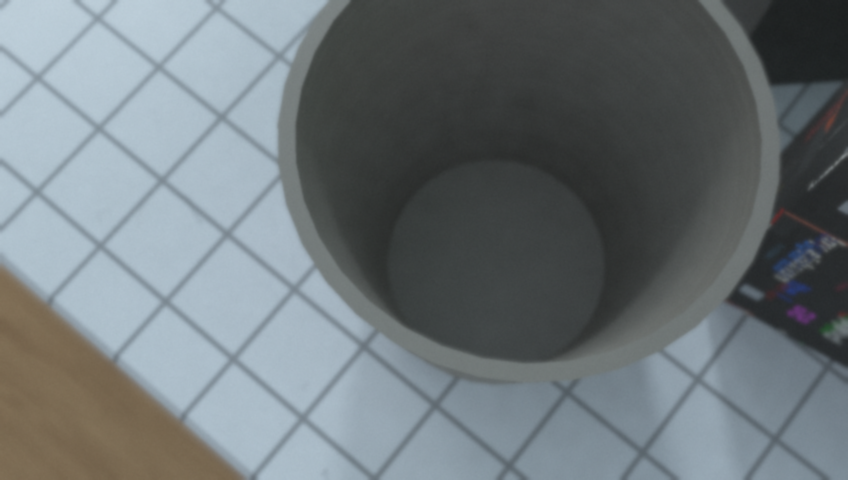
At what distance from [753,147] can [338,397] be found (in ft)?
0.38

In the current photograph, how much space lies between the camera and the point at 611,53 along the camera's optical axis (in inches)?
8.17

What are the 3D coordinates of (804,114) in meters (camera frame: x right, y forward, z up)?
(0.097, 0.267, 0.032)

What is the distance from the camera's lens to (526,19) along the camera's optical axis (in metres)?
0.21

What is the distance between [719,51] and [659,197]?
43 mm

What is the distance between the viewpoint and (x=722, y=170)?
0.19m

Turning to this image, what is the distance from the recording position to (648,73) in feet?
0.67

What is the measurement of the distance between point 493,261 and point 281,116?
92 mm

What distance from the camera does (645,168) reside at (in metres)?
0.22

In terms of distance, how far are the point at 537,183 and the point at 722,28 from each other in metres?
0.09

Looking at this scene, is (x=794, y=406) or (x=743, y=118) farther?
(x=794, y=406)

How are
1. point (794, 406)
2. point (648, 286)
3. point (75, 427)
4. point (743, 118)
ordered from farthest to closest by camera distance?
point (75, 427) → point (794, 406) → point (648, 286) → point (743, 118)

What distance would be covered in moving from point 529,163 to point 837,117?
3.18 inches

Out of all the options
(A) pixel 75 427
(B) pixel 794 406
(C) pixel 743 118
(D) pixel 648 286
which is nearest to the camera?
(C) pixel 743 118

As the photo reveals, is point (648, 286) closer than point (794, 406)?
Yes

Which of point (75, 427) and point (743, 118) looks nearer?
point (743, 118)

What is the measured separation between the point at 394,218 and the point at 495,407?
0.167 ft

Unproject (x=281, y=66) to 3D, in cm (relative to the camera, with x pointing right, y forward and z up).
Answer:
(-3.7, 27.2, 4.5)

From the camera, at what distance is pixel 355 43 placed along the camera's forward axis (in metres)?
0.19

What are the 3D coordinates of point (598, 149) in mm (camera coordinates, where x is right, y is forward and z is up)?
(39, 236, 20)

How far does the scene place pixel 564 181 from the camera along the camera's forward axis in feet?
0.84

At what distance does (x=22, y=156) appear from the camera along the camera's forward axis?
0.869ft

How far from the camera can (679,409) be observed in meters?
0.25
